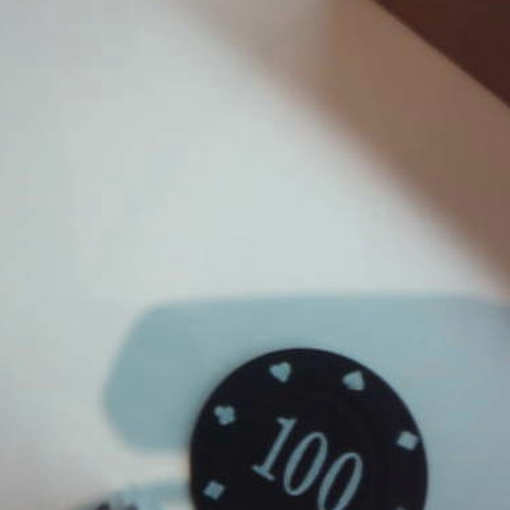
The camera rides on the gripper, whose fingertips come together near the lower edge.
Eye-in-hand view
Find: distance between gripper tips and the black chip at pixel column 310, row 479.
about 33mm
